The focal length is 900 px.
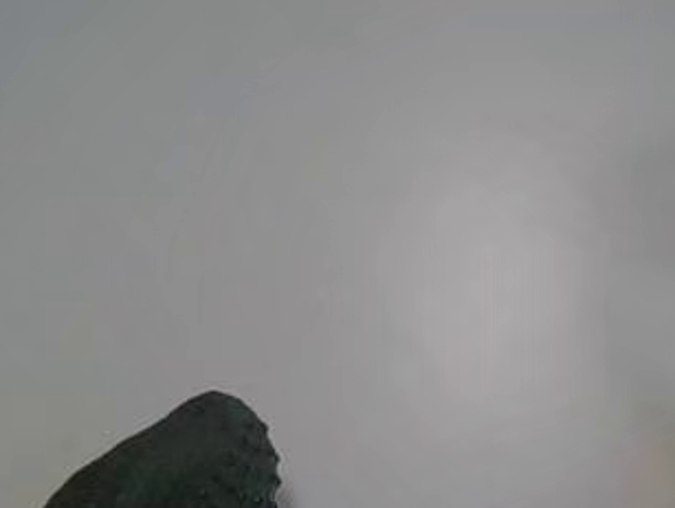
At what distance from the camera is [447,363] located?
0.138m

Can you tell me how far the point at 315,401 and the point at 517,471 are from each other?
0.105 feet

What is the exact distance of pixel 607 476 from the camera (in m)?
0.121

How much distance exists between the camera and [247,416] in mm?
90

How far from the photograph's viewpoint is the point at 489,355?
0.139 meters

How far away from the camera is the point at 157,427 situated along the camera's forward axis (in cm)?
8.9

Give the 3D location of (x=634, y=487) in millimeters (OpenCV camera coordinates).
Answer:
(42, 33, 119)

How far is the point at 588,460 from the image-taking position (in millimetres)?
123

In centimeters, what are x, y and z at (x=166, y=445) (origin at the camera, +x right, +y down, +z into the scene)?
(-1.5, 1.8, 8.3)

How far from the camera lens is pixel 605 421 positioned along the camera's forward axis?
0.421ft

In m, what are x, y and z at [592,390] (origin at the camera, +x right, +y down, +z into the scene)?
(0.039, 0.021, 0.133)

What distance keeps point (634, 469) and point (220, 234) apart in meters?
0.081

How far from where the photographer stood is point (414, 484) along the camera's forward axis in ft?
0.405

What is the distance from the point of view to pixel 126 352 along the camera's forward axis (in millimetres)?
142
